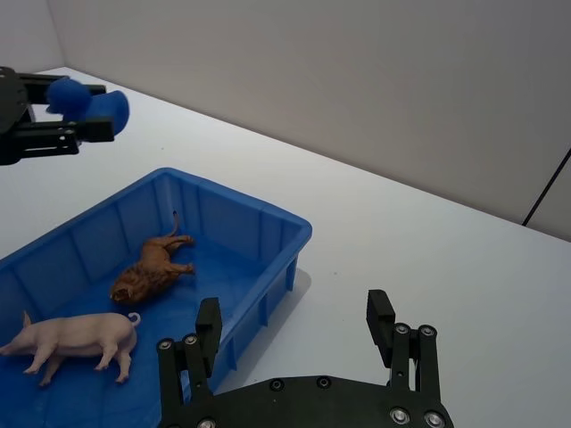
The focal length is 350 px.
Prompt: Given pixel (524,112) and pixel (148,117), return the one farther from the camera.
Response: pixel (148,117)

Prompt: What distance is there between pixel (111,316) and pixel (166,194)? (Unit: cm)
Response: 14.1

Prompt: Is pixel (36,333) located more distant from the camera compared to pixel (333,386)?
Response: yes

